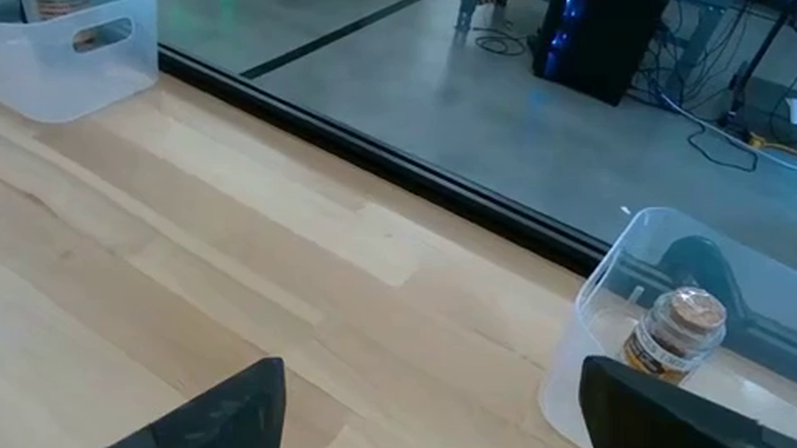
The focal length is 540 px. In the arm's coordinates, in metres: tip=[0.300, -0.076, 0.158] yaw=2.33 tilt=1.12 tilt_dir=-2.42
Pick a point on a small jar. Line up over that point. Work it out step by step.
Small jar: at (674, 331)
Going straight down, the gripper lands: below the image
Offset right in the image ≈ 0.160 m
Offset up in the image ≈ 0.129 m
Image right, in the arm's axes = (cos(yaw), sin(yaw)) = (cos(2.33), sin(2.33)) = (-0.688, 0.725)
Image up, in the arm's axes = (-sin(yaw), cos(yaw)) = (-0.725, -0.688)
Move = offset right × image right + offset up × image up = 0.160 × (-0.688, 0.725) + 0.129 × (-0.725, -0.688) = (-0.204, 0.027) m
Target = tip + move = (0.300, -0.076) + (-0.204, 0.027) = (0.096, -0.049) m
Length of the move = √((-0.204)² + 0.027²) = 0.206 m
Lined up to begin with (within 0.02 m)? 0.206 ≥ 0.02, so no
